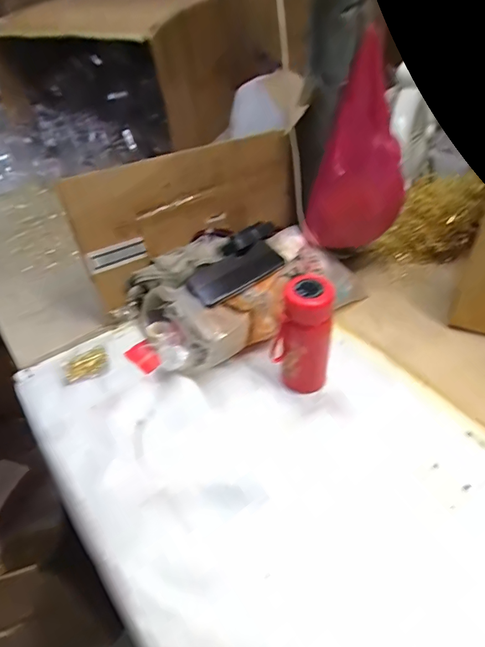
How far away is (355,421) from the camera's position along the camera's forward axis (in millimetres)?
652

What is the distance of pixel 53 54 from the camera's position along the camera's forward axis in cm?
120.7

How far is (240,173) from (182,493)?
54.5cm

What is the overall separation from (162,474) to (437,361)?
46.7 centimetres

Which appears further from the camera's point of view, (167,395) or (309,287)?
(167,395)

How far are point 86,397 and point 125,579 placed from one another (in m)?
0.28

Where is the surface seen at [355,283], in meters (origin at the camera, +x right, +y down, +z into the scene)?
(0.217, -0.076, 0.851)

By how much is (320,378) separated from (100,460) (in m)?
0.33

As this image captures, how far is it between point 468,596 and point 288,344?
0.38 meters

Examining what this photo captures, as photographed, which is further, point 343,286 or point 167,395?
point 343,286

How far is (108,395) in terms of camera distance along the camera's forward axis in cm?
69.0

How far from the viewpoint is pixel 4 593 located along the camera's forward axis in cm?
76.5

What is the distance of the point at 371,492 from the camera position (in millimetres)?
626

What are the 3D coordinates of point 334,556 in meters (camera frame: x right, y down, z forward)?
(0.124, 0.312, 0.595)

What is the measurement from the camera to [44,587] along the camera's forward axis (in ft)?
2.65

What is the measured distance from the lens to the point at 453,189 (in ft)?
2.97

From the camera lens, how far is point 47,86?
135.6 centimetres

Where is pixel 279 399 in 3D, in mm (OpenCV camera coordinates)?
(56, 115, 671)

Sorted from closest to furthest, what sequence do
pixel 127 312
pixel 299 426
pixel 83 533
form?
pixel 83 533 → pixel 299 426 → pixel 127 312

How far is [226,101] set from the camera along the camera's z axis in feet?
5.00

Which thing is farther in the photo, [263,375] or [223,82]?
[223,82]

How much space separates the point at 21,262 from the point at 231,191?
20.13 inches

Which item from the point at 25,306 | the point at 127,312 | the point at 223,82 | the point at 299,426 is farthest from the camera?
the point at 223,82
